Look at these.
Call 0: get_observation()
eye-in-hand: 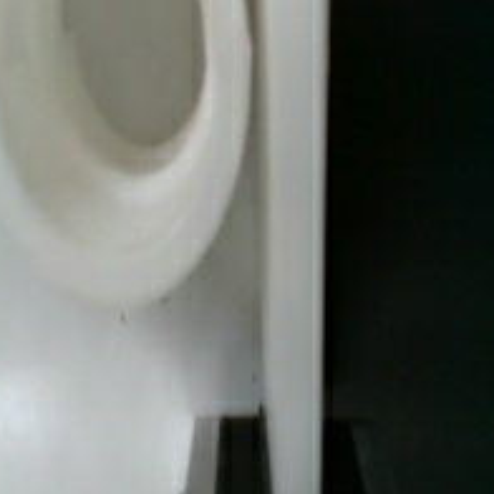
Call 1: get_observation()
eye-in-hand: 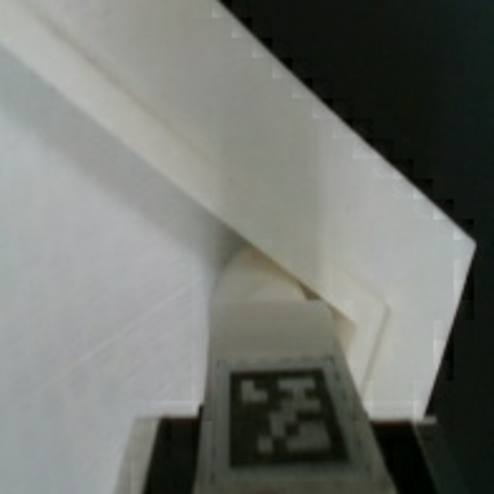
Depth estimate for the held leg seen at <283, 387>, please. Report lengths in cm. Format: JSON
{"estimate_cm": 7.4}
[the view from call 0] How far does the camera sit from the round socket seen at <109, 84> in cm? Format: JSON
{"estimate_cm": 6.7}
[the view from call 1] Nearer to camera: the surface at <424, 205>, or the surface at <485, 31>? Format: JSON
{"estimate": "surface at <424, 205>"}
